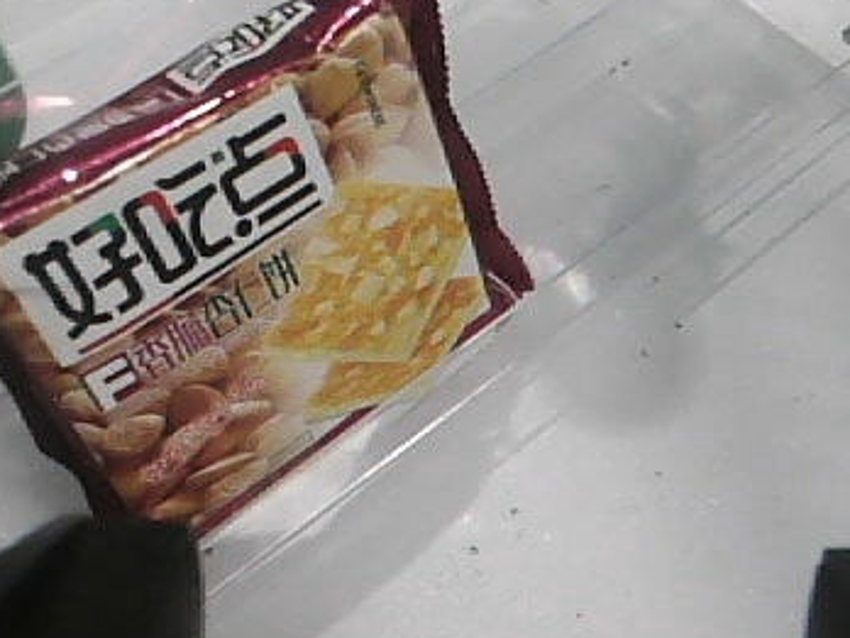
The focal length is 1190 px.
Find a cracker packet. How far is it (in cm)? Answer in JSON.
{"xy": [201, 277], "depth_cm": 29.5}
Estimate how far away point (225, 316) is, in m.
0.304
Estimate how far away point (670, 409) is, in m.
0.381
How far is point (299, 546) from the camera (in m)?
0.356
